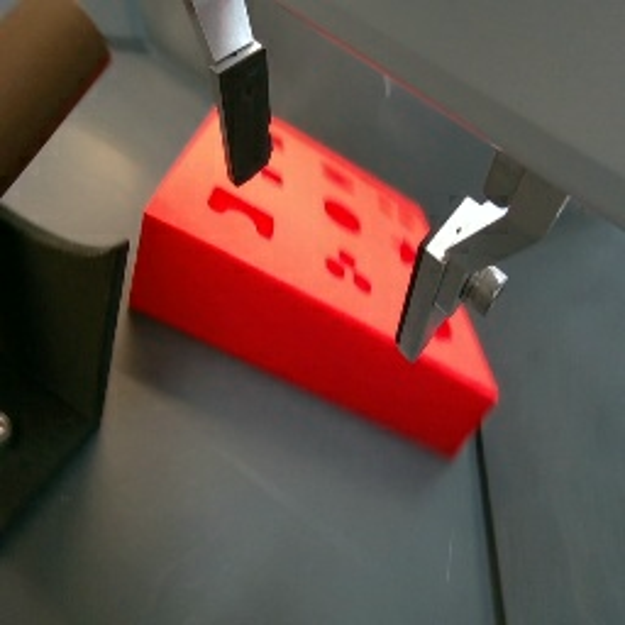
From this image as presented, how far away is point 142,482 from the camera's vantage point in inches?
6.45

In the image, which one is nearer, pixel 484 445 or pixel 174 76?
pixel 484 445

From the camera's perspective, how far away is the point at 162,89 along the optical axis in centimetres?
45.2

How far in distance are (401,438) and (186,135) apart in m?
0.316

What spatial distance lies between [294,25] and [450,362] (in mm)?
408

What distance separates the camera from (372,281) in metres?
0.262

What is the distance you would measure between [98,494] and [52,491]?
16mm

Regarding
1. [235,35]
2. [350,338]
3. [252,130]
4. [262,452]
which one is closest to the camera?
[235,35]

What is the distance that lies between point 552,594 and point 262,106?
0.226 m

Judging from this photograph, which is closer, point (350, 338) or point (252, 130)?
point (252, 130)

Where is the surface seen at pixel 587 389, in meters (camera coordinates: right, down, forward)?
(0.206, 0.042, 0.276)

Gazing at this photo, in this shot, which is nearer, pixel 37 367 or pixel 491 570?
pixel 37 367

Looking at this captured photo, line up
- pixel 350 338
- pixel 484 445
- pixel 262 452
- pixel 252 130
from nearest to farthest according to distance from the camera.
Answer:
pixel 252 130, pixel 262 452, pixel 350 338, pixel 484 445

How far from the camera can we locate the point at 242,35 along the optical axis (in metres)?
0.135

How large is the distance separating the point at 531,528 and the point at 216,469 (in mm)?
184

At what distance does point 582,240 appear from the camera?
0.428 m

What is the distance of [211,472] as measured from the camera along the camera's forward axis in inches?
7.10

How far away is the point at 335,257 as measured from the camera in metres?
0.260

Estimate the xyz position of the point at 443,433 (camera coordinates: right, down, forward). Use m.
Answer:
(0.093, 0.062, 0.257)

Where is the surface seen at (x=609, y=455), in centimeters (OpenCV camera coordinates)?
(18.7, 6.6, 23.3)

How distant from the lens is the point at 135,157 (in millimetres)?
327

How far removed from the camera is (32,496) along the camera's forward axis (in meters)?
0.139

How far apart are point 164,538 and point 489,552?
187 mm
